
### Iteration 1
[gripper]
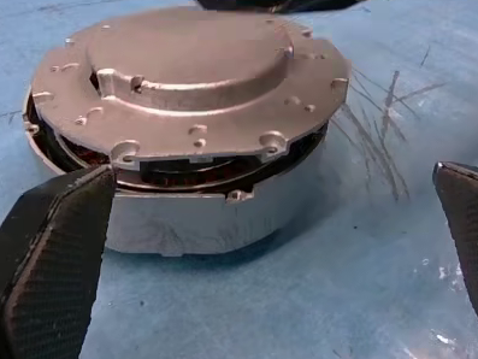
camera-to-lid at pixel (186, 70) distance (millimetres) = 125

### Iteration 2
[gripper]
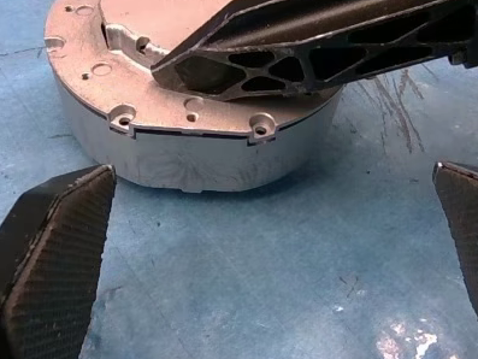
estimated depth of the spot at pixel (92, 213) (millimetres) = 91
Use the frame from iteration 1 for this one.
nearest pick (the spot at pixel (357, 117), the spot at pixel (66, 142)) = spot at pixel (66, 142)
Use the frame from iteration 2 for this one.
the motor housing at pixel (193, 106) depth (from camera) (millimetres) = 121

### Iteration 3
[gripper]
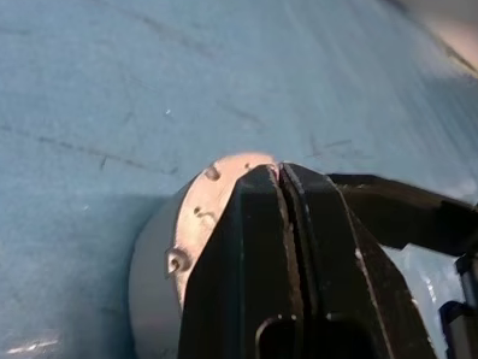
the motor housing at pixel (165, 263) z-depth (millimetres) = 134
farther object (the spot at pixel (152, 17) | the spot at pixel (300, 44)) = spot at pixel (300, 44)
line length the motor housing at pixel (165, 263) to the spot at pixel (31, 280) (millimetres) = 37
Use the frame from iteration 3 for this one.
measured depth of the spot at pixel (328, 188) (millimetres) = 85
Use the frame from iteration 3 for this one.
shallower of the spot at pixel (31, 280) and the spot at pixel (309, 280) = spot at pixel (309, 280)
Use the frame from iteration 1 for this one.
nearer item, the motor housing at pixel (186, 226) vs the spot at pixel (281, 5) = spot at pixel (281, 5)
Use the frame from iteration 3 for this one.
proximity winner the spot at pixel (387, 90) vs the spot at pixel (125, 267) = spot at pixel (125, 267)
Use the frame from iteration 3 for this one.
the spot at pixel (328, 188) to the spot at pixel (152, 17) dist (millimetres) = 186
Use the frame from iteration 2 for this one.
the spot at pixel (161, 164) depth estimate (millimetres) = 128
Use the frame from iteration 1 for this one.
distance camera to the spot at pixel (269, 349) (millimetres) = 124
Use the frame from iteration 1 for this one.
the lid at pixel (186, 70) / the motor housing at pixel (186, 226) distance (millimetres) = 41
